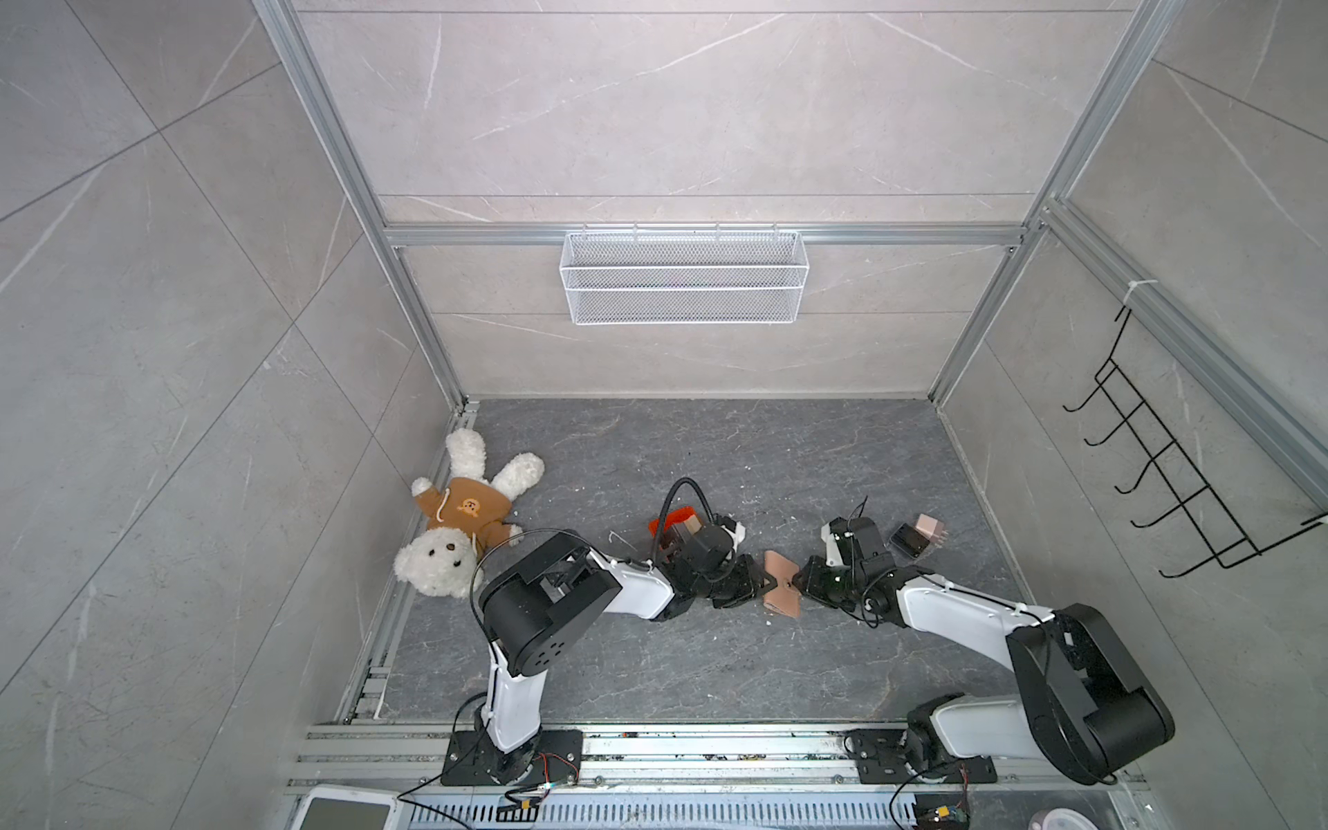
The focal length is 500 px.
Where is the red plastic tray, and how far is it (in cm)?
(676, 517), 97.9 cm
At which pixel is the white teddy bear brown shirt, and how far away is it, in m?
(476, 521), 0.931 m
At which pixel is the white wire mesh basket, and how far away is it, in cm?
(771, 293), 100.5 cm
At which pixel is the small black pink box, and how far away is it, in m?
(911, 540), 0.960 m
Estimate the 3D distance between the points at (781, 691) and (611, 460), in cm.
56.3
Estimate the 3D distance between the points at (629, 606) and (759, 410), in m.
0.704
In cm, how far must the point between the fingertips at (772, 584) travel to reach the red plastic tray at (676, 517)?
21.8
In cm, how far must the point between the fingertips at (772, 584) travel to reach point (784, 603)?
4.1
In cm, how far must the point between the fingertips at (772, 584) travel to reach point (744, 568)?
10.6
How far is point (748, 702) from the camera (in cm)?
80.4
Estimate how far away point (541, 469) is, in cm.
102.9
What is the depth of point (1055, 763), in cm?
45.3
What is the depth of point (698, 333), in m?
1.132
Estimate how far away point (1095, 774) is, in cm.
41.5
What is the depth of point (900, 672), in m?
0.835
